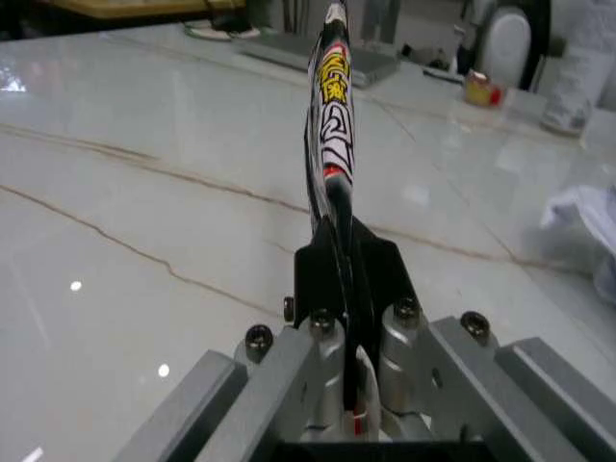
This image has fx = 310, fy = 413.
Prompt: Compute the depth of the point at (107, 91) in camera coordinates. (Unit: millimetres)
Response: 440 mm

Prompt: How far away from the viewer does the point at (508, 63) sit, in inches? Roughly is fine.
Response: 25 in

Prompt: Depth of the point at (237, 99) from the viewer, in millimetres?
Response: 445 mm

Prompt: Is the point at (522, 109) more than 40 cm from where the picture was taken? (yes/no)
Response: yes

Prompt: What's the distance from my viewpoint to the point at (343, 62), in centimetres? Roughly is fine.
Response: 15 cm

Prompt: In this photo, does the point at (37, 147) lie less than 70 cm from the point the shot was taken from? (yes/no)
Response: yes

